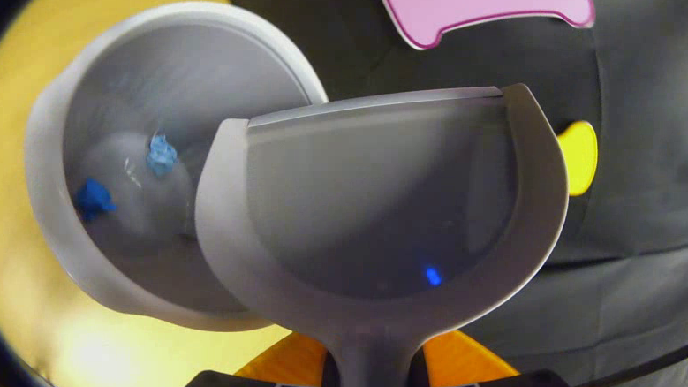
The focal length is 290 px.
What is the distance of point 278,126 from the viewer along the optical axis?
0.584 feet

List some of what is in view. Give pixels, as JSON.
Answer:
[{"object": "grey plastic dustpan", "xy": [379, 220]}]

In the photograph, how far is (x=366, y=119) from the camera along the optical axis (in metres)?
0.168

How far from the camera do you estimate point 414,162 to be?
158 millimetres

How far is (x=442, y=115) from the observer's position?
6.24 inches

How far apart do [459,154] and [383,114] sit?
0.176 feet

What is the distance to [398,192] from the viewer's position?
15.8 centimetres

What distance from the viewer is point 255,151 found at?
0.587 feet

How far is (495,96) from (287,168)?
0.476ft

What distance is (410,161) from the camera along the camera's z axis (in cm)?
15.9

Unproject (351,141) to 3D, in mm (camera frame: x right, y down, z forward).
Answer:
(4, -35, 168)

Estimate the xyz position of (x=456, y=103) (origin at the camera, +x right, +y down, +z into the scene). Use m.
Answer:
(0.069, -0.064, 0.158)

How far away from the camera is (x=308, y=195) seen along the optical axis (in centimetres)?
16.9

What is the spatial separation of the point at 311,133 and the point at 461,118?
0.308 ft
